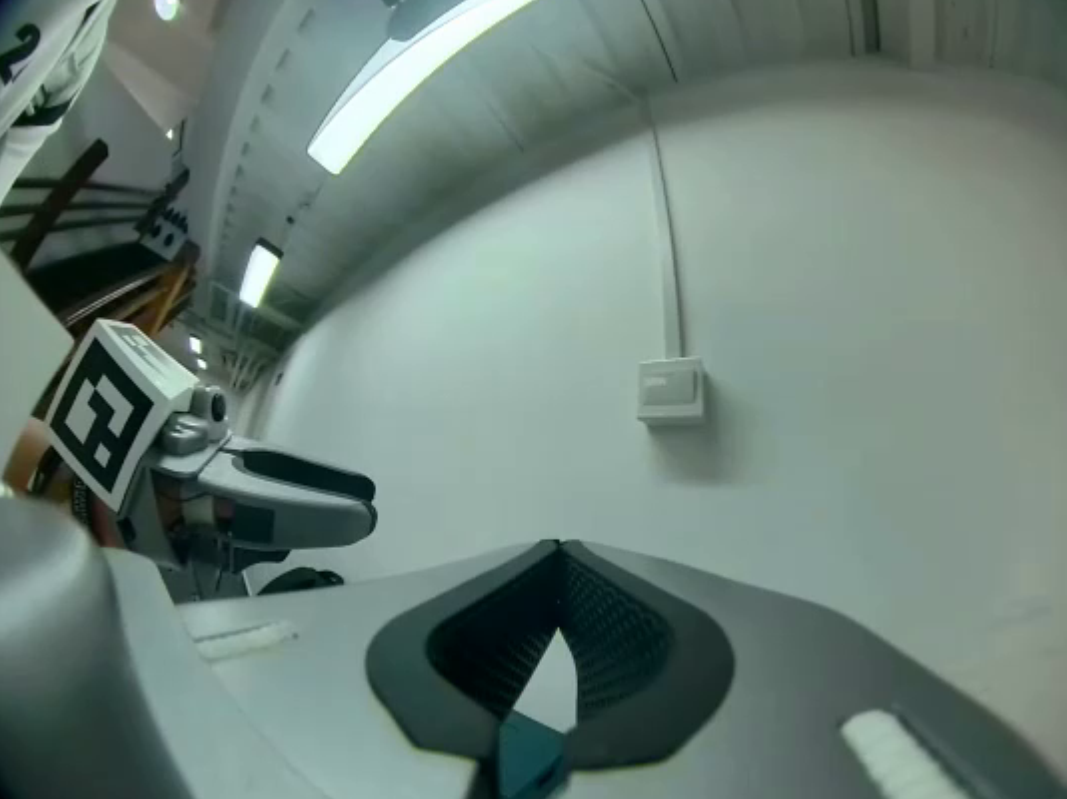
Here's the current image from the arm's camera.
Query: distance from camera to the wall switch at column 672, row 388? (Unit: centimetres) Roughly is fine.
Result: 37
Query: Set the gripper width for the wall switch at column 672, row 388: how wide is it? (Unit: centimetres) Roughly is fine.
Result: 8
